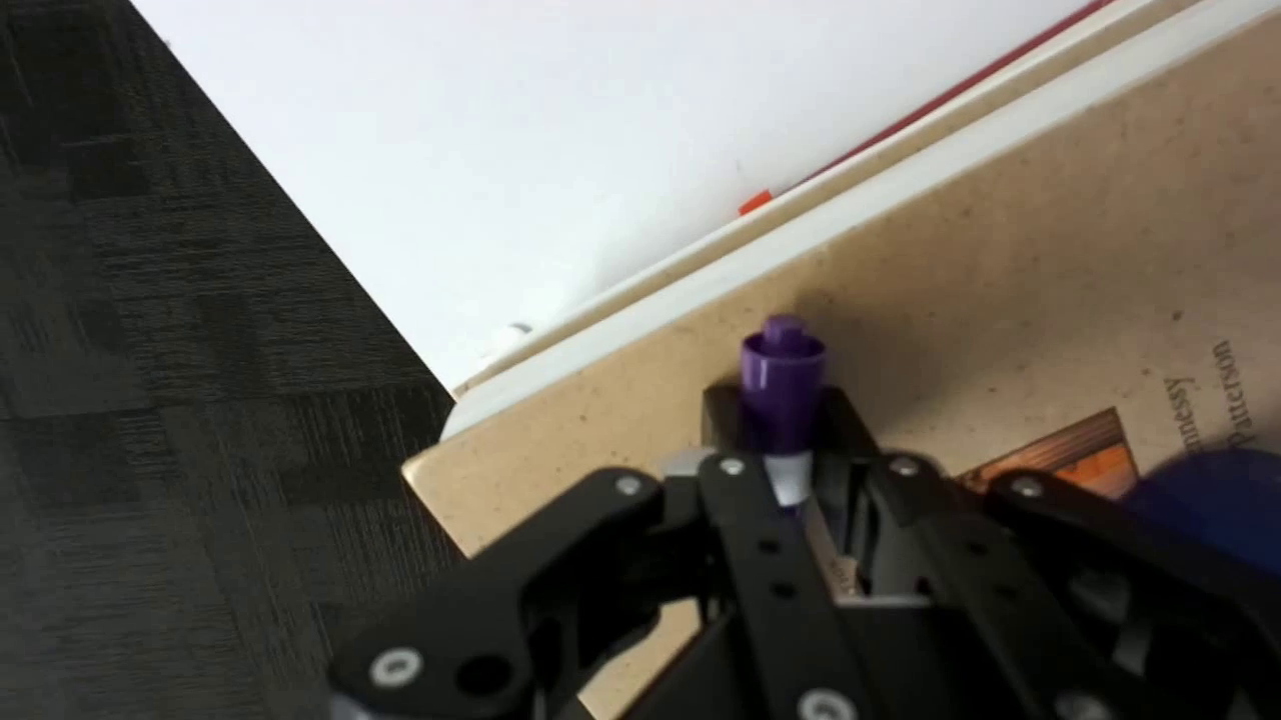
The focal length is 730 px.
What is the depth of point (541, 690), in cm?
9.5
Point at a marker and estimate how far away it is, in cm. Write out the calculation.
Location: (785, 353)
Endpoints: (745, 411), (816, 411)
Apparent size = 816 - 745 = 71 px
Actual size ≈ 1.5 cm
Depth = focal length * actual size / apparent size = 730 * 1.5 / 71 = 15.4 cm
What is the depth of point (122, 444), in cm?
98.5
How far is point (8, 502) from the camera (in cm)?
102.1
